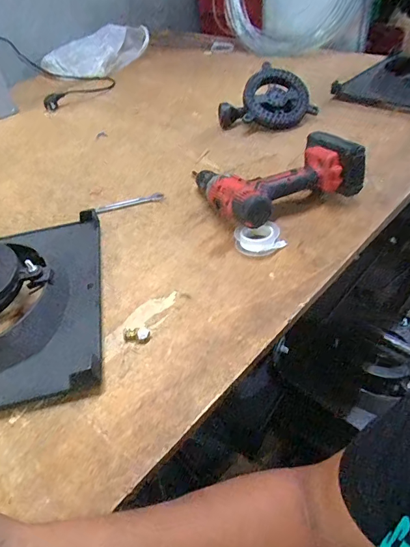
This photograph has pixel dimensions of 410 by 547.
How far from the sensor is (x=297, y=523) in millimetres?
299

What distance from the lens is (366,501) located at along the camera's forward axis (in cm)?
25.8

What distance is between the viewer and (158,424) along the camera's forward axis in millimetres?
365

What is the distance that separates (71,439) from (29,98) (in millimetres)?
1065

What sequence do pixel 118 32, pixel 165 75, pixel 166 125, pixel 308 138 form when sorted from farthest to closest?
pixel 118 32 > pixel 165 75 > pixel 166 125 > pixel 308 138

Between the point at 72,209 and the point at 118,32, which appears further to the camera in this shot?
the point at 118,32

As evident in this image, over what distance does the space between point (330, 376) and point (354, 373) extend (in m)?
0.04

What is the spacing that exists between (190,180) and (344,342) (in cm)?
40.7

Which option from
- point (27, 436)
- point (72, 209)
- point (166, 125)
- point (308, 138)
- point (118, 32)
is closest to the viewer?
point (27, 436)

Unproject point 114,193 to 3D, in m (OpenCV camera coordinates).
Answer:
(-0.162, -0.142, 0.679)

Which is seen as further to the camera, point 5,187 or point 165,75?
point 165,75

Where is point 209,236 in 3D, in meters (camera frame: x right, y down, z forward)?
(0.006, -0.054, 0.560)

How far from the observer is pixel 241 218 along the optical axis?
0.53 meters

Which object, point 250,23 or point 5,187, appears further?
point 250,23

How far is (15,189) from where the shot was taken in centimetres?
72.7

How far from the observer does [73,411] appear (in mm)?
384

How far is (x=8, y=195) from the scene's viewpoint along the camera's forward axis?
0.71 meters

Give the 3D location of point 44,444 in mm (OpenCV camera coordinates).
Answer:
(-153, 163, 364)

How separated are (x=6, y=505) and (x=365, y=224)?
1.716ft

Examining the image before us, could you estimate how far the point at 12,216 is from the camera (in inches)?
25.78

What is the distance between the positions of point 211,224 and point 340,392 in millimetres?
394

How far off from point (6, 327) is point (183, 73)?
2.916ft

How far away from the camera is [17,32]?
4.175ft
